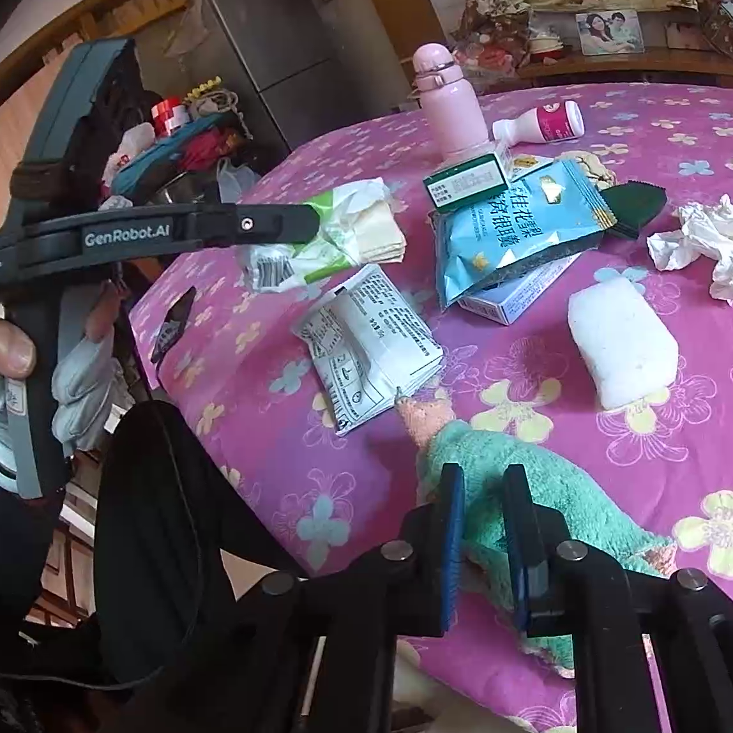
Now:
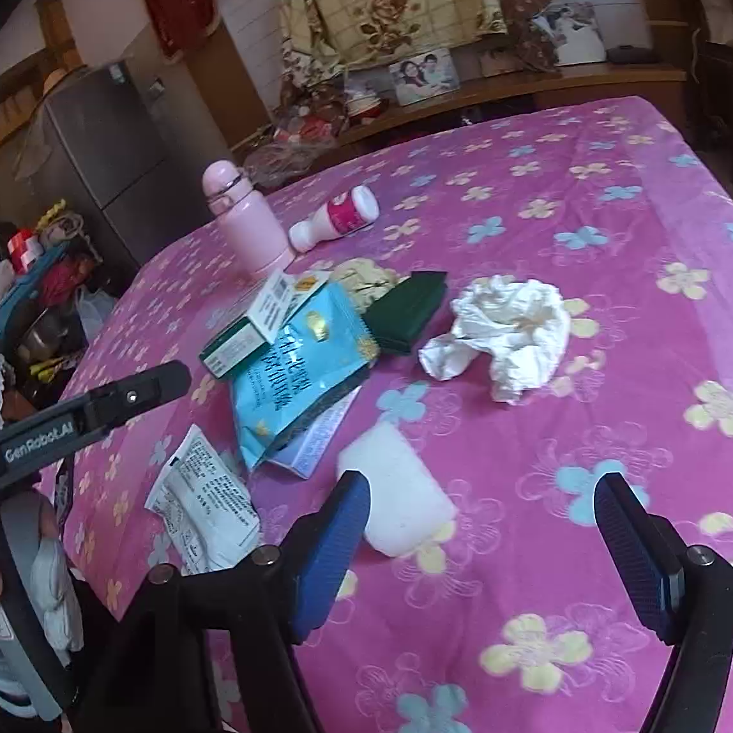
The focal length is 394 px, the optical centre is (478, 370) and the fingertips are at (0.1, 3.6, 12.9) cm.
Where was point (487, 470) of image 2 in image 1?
[703, 352]
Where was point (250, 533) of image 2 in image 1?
[428, 363]
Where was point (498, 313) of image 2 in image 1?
[724, 226]
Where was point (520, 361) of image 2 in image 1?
out of view
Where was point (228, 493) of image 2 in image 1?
[408, 322]
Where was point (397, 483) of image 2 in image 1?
[635, 328]
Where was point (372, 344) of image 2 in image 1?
[609, 216]
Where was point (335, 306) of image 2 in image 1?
[571, 178]
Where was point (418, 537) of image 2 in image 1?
[635, 393]
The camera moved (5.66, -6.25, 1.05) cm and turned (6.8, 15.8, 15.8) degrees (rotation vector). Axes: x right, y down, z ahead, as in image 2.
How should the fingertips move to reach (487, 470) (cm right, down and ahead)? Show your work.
Same point in image 1: (703, 352)
Lens distortion: too large to triangulate
Estimated depth ≈ 19.8 cm
Right of the camera ≈ 0.5 cm
Down from the camera ≈ 5.2 cm
Offset = (right, down, depth) - fingertips = (0.5, 5.2, 19.8) - (0.1, 3.6, 12.9) = (0.4, 1.6, 6.9) cm
Would the fingertips close on that exact spot? no
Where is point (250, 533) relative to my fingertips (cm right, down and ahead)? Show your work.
Same point in image 1: (428, 363)
Lens distortion: too large to triangulate
Estimated depth ≈ 19.9 cm
Right of the camera ≈ -14.2 cm
Down from the camera ≈ 10.1 cm
Offset = (right, down, depth) - fingertips = (-14.2, 10.1, 19.9) - (0.1, 3.6, 12.9) = (-14.3, 6.5, 7.0) cm
Would the fingertips close on that exact spot? no
